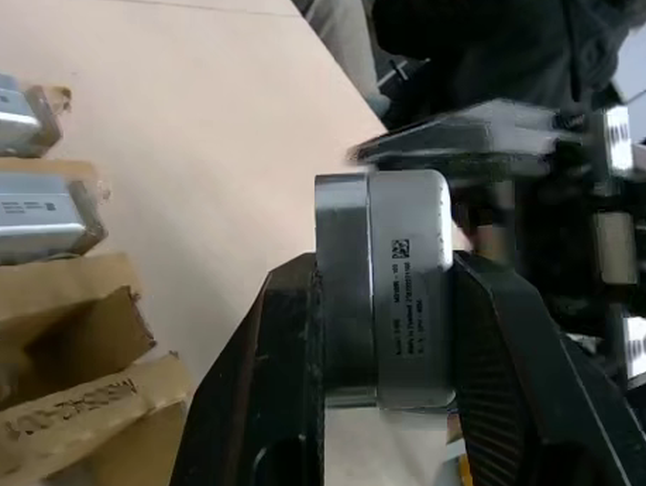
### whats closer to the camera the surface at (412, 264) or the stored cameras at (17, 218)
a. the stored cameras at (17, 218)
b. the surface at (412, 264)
b

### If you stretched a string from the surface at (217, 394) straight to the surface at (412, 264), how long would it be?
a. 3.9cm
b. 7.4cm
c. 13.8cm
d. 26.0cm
a

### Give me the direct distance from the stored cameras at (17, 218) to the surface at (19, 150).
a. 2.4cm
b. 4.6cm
b

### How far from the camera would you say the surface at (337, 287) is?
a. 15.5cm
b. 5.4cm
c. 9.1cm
c

